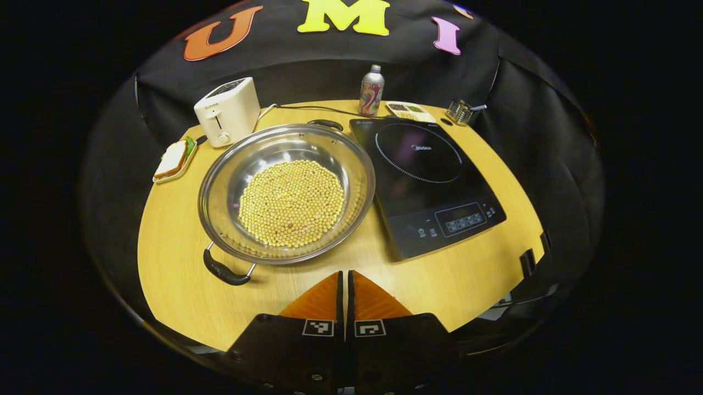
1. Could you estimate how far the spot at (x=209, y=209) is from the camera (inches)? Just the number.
8.2
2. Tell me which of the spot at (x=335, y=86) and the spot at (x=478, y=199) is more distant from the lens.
spot at (x=335, y=86)
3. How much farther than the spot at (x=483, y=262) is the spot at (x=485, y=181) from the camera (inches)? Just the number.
2.3
